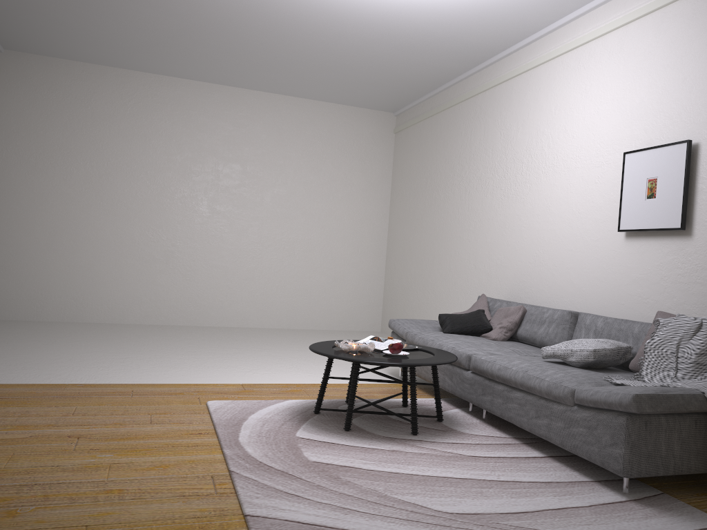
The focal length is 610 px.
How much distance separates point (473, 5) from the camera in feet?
16.8

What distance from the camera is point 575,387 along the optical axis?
3139 millimetres

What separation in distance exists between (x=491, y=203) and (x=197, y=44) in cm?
359

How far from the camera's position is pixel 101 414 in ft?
11.7

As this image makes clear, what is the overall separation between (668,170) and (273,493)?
3.18m

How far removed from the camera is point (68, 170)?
24.7ft

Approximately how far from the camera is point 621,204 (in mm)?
4405

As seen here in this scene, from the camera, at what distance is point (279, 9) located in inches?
216

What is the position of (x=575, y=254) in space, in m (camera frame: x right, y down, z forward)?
(1.60, -0.09, 4.95)

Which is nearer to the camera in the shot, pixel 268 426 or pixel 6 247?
pixel 268 426

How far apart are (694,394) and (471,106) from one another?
4.63 metres

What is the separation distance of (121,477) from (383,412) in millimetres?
1709

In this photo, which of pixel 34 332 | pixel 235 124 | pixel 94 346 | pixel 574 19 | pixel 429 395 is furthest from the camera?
pixel 235 124

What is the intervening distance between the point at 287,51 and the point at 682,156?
4.28 meters

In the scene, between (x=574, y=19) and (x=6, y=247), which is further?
(x=6, y=247)

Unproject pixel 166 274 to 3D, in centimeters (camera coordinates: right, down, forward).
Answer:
(-275, 11, 794)

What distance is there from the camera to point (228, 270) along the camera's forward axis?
822 centimetres

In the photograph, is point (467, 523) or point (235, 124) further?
point (235, 124)

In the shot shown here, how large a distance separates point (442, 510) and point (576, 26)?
4.24 meters

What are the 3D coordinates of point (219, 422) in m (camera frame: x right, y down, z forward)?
(-0.91, 0.91, 3.53)

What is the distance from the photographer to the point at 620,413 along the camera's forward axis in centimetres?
282

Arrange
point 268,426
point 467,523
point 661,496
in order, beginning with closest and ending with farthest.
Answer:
1. point 467,523
2. point 661,496
3. point 268,426

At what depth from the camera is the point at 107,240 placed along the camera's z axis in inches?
303
